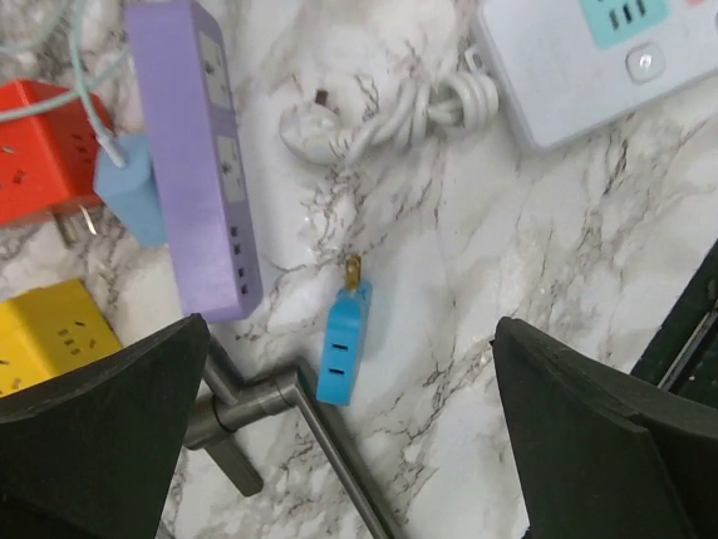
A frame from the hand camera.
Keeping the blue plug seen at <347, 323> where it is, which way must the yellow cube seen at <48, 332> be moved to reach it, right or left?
right
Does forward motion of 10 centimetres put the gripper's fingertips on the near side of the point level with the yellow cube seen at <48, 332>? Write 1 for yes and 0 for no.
0
